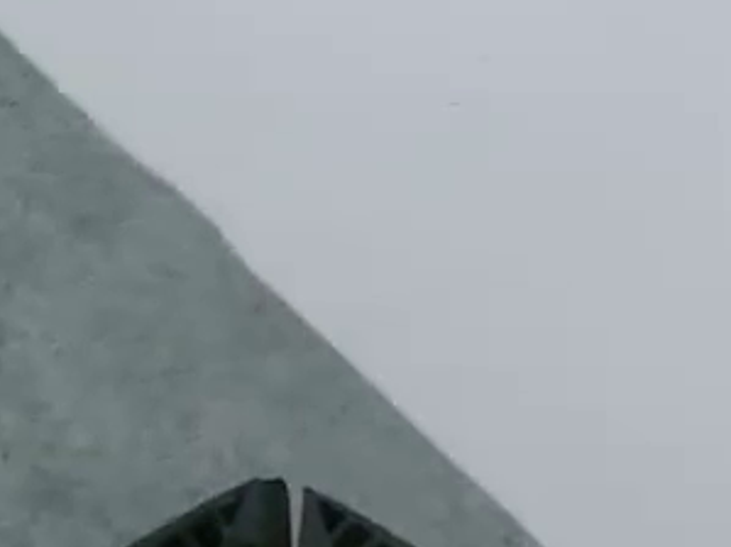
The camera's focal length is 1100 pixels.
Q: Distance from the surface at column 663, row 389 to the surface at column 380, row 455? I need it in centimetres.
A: about 13.8 cm
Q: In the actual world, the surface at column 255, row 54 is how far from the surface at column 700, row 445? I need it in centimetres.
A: about 27.7 cm
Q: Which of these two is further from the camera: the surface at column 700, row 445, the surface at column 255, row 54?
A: the surface at column 700, row 445
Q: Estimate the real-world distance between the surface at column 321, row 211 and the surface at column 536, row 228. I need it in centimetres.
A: about 9.5 cm
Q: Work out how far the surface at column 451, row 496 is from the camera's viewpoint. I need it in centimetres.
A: about 52.2 cm
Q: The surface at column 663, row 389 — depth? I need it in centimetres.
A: about 51.8 cm
